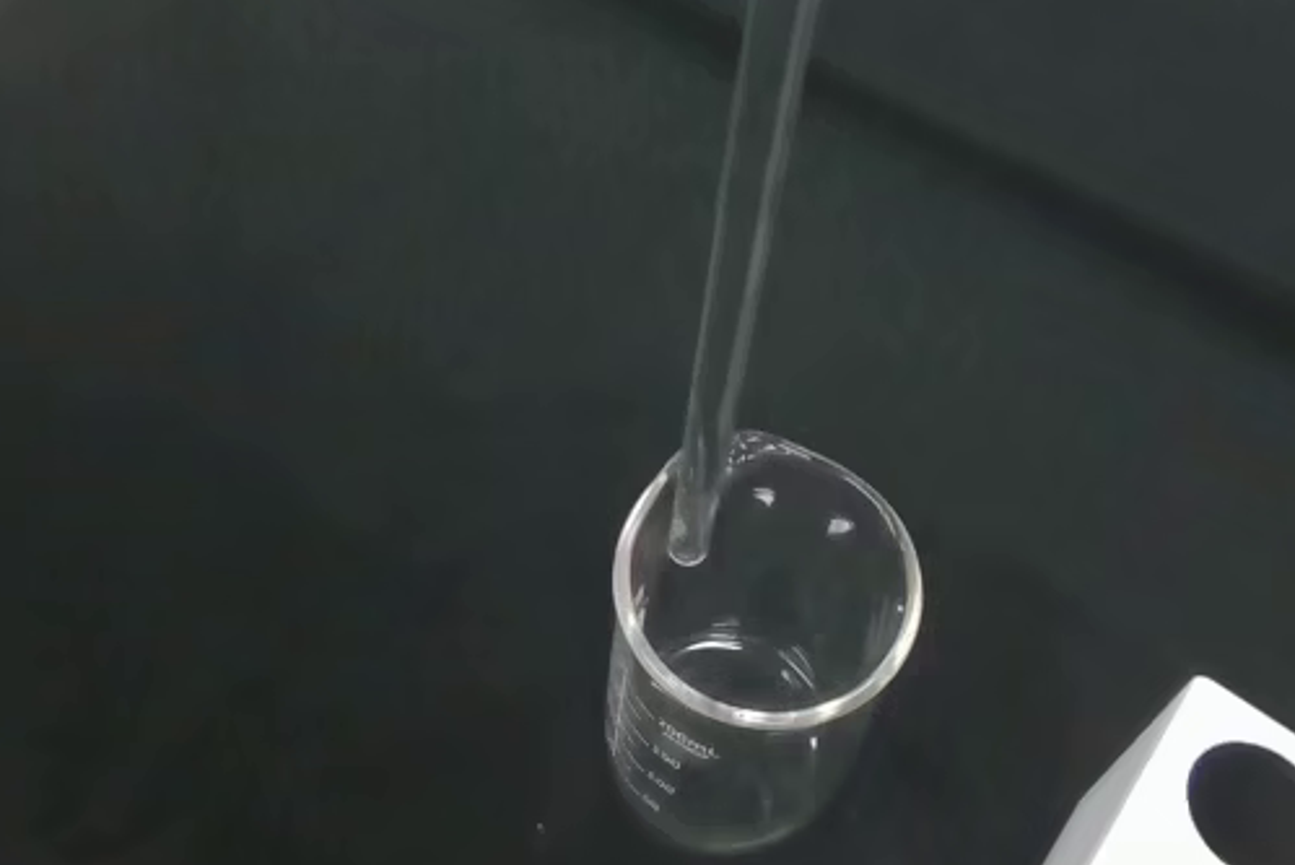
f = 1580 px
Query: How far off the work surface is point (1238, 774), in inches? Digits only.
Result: 3.2
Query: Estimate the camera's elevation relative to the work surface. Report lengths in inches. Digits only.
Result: 16.1
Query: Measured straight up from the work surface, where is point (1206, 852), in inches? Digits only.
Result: 3.5
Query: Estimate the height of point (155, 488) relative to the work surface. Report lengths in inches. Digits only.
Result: 0.0
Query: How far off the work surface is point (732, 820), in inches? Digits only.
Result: 1.0
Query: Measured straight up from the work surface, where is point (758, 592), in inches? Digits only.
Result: 1.4
